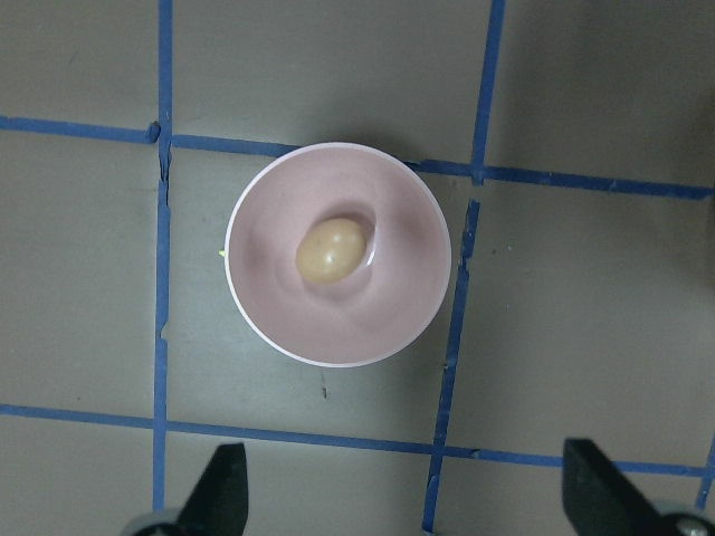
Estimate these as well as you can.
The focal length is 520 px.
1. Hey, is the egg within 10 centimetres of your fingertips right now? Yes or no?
No
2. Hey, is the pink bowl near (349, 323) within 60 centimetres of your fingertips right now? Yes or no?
Yes
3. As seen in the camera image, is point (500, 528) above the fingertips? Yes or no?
No
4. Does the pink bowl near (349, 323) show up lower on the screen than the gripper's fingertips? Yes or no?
No
